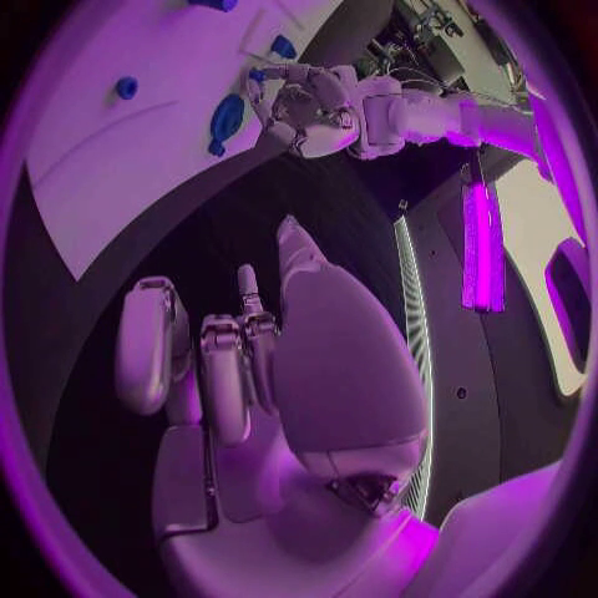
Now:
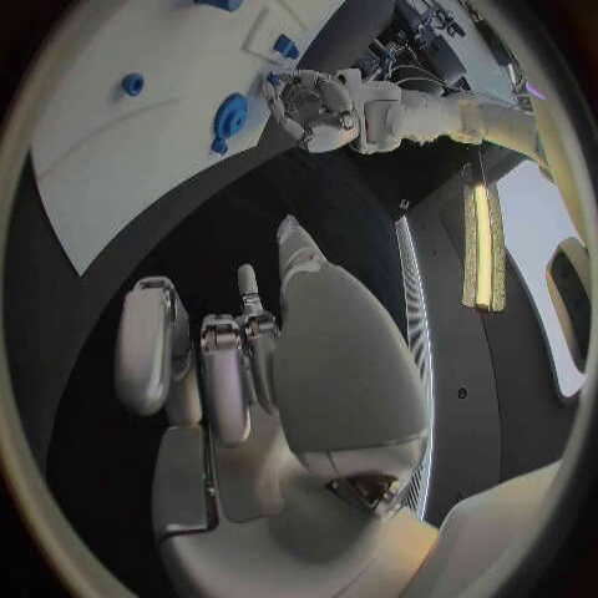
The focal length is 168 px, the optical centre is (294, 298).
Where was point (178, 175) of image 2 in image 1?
[177, 176]
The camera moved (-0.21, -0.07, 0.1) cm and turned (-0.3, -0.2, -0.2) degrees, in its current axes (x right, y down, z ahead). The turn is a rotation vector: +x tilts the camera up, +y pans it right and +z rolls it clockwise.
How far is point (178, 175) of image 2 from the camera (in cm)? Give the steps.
Same point in image 1: (177, 176)
Lens distortion: too large to triangulate
Depth by eye: about 17.8 cm
